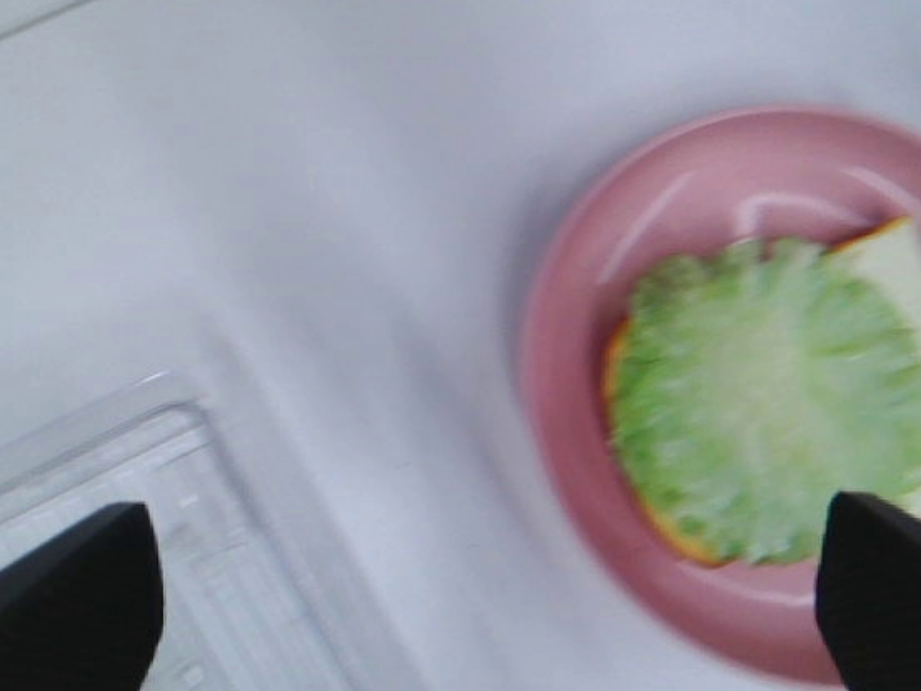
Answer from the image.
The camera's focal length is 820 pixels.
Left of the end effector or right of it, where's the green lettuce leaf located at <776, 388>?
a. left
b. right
b
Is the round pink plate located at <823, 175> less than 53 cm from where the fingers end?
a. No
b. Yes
b
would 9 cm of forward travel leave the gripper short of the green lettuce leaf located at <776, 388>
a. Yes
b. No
a
